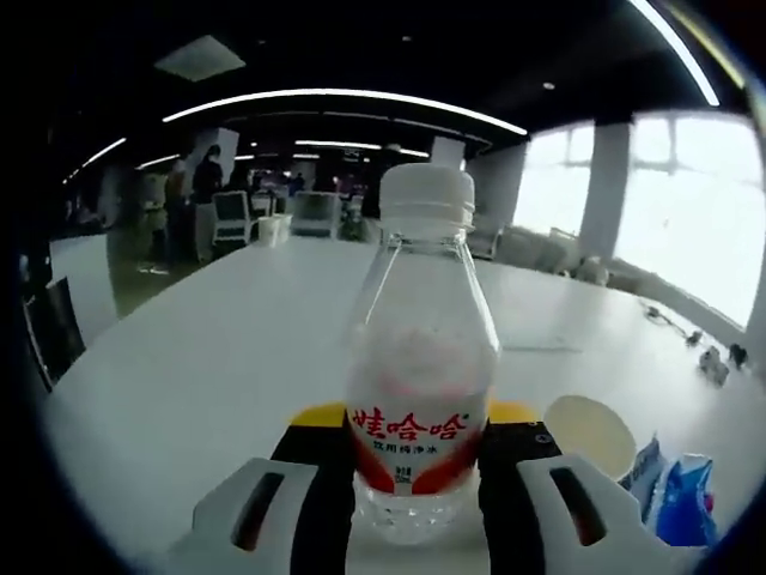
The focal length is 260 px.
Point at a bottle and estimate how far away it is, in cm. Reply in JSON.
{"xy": [424, 344], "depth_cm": 6.9}
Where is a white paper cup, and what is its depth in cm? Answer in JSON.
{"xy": [583, 425], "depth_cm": 11.5}
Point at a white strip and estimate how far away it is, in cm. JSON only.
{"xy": [302, 90], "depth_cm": 260.5}
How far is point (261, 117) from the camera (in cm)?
356.8
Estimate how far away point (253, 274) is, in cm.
43.7
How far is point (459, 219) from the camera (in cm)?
7.1
